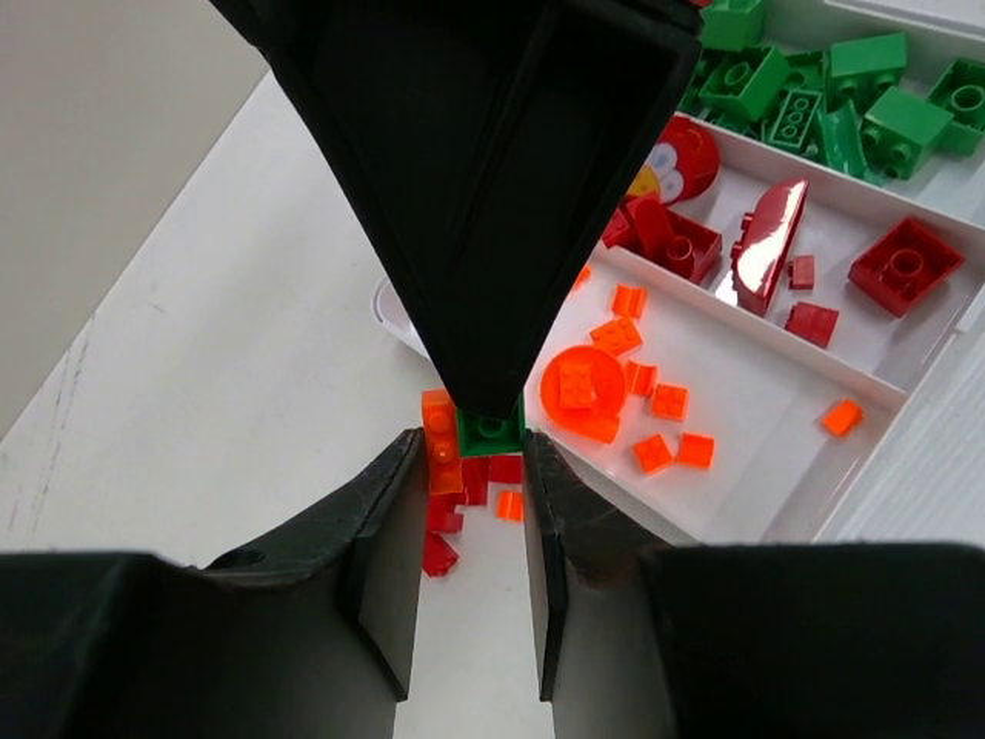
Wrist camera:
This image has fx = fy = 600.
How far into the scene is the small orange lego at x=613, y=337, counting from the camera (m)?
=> 0.328
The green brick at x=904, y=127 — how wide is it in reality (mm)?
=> 35
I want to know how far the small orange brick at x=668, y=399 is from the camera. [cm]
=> 31.3
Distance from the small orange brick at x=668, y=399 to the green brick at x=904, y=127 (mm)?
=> 167
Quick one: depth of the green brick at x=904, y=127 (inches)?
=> 10.9
